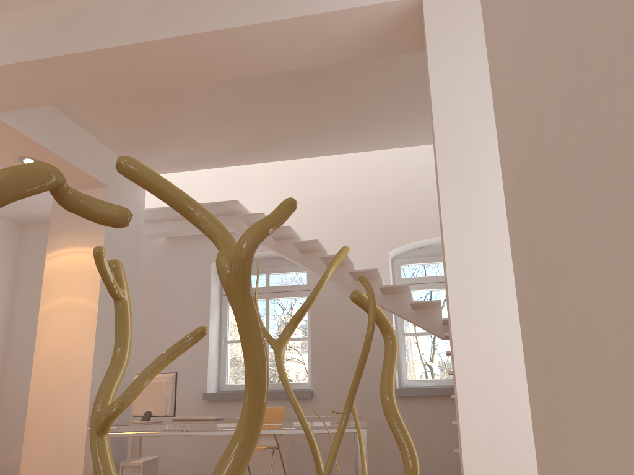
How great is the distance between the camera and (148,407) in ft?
16.0

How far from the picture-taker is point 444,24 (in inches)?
113

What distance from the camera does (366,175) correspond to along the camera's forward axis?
6983 millimetres

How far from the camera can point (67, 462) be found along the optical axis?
480cm

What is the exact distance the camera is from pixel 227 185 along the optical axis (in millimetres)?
7382

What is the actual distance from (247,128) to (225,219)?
5.26ft

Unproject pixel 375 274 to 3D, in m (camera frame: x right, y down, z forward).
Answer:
(0.61, 0.39, 5.69)

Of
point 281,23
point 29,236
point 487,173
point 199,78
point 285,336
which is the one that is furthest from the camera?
point 29,236

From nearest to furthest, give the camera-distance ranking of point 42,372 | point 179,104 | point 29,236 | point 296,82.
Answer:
point 296,82
point 179,104
point 42,372
point 29,236

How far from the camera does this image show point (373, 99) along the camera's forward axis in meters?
4.74

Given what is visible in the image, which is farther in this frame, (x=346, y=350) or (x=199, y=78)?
(x=346, y=350)

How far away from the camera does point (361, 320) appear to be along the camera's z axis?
651 centimetres

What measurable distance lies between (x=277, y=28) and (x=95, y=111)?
2.40 m

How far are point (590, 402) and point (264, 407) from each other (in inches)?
7.1

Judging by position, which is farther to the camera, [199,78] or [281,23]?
[199,78]

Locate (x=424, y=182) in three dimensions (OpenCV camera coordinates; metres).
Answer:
(1.33, -0.69, 6.80)

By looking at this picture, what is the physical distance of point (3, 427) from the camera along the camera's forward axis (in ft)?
23.4

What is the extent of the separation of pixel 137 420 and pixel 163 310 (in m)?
2.06

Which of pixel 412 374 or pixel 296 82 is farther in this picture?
pixel 412 374

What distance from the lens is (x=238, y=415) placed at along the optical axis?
652cm

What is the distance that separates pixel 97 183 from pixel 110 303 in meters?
1.19

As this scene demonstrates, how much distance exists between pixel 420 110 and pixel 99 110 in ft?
9.33

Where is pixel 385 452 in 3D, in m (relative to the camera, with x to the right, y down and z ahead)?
(0.76, 2.38, 6.06)
